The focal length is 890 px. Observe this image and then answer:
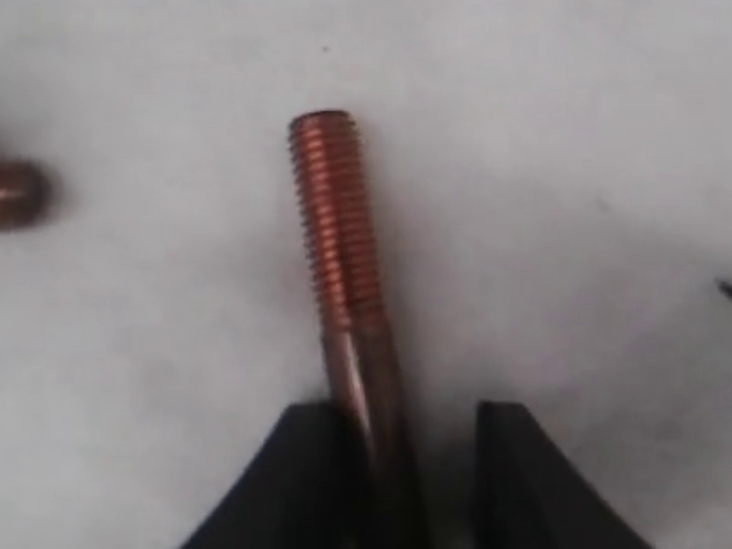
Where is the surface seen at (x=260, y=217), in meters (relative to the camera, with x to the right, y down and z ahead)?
(-0.015, -0.008, 0.131)

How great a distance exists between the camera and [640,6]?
134 millimetres

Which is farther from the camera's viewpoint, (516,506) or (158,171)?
(158,171)

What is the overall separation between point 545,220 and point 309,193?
0.038m

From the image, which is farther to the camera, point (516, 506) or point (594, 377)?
point (594, 377)

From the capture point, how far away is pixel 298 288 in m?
0.132

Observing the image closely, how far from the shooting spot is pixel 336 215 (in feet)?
0.382

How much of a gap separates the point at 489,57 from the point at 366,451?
0.060 meters

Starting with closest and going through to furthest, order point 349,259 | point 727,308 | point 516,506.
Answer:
point 516,506 < point 349,259 < point 727,308

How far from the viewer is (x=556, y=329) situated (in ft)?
0.443

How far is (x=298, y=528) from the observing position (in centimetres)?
8.9

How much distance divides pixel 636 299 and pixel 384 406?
0.045 meters

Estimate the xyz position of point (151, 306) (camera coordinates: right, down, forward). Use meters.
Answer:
(-0.031, 0.005, 0.131)

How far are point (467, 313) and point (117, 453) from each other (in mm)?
54

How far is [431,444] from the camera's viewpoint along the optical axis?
13.4 centimetres

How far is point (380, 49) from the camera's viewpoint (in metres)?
0.131

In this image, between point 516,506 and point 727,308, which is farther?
point 727,308

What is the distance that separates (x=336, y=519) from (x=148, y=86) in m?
0.066

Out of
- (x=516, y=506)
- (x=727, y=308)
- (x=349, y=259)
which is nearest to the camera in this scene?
(x=516, y=506)

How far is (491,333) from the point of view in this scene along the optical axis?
5.29 inches

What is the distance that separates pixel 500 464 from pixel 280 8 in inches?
2.85

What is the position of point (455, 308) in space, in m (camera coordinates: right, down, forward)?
(0.013, 0.005, 0.134)

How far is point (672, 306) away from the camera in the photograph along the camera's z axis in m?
0.136
